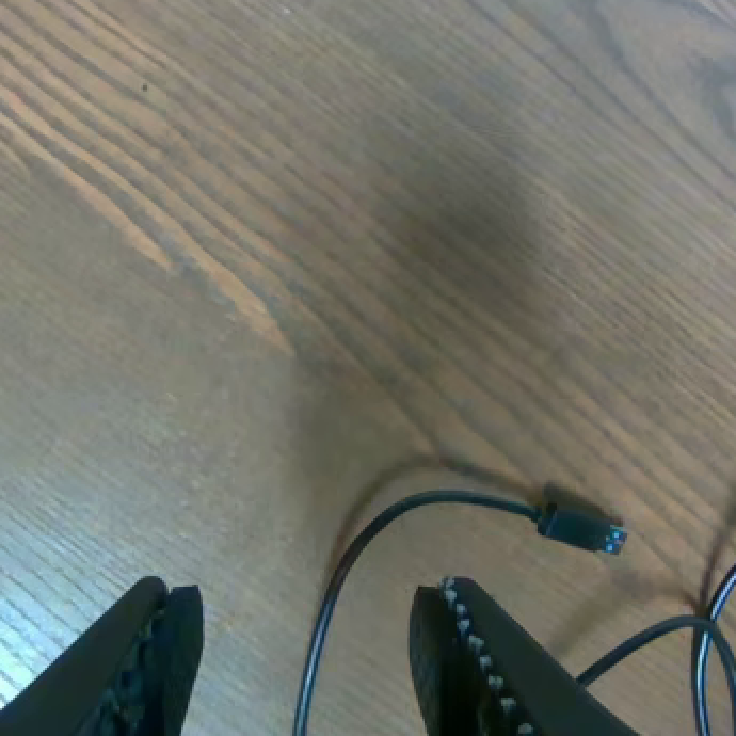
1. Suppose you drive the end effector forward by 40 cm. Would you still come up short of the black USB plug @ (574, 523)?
no
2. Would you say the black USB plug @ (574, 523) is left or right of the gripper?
Easy: right.
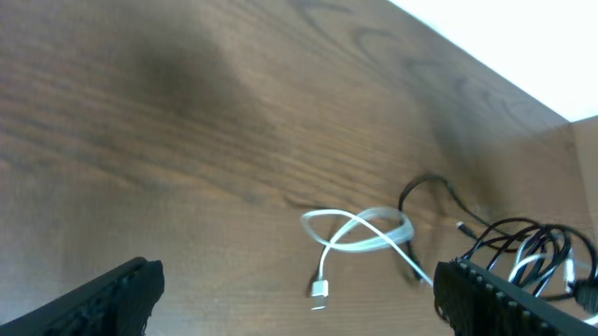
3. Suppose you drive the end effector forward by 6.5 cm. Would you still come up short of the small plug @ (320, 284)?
yes
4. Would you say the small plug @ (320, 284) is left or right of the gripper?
Easy: right.
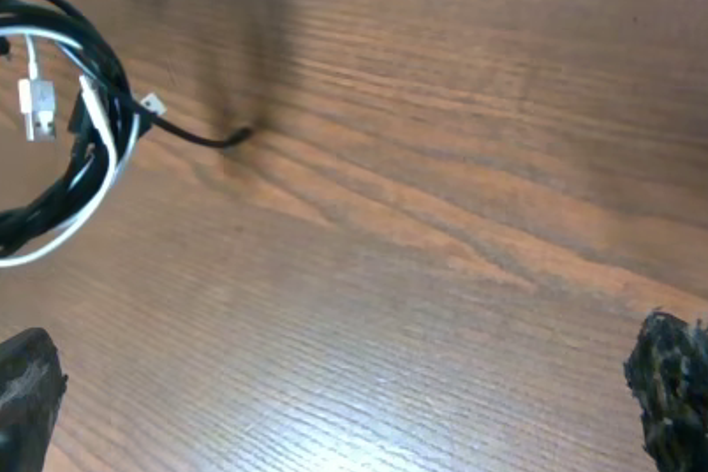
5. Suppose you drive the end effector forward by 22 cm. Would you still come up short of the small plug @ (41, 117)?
no
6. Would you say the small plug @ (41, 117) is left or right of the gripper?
Easy: left.
